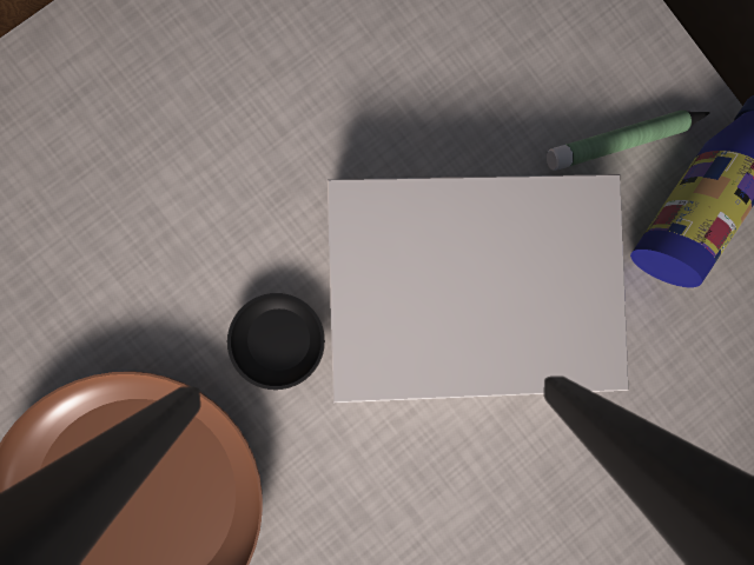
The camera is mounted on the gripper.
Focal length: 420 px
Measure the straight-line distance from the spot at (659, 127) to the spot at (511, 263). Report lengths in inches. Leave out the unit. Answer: 5.7
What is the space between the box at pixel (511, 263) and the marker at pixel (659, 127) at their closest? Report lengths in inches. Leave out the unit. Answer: 0.4
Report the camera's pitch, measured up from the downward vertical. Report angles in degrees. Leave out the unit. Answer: 3
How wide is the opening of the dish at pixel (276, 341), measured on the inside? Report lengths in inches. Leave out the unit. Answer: 2.3
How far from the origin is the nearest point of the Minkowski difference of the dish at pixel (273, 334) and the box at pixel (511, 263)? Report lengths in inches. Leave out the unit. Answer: 0.2
